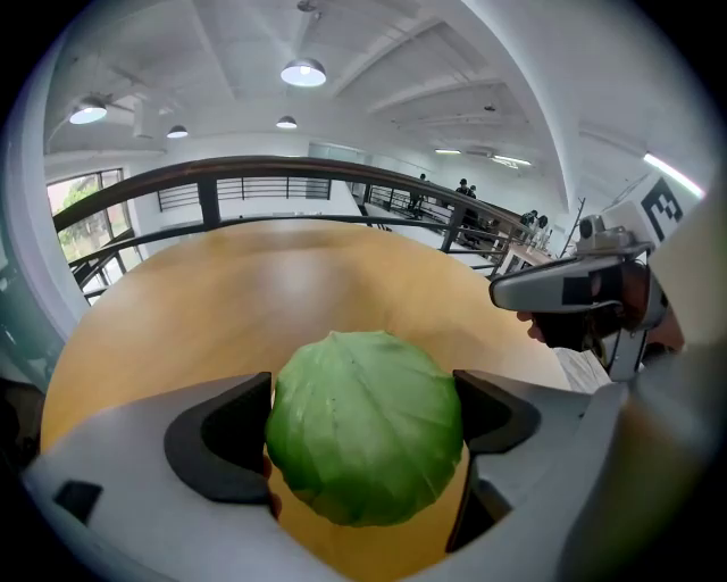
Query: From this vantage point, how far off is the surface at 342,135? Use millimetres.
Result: About 4794 millimetres
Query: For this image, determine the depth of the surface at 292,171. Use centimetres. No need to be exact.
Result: About 51 centimetres
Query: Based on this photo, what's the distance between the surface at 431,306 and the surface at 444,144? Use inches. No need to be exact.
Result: About 319 inches
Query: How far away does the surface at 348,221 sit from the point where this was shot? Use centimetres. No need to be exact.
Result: About 71 centimetres
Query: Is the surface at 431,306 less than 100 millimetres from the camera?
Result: Nope
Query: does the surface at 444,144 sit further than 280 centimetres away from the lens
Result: Yep
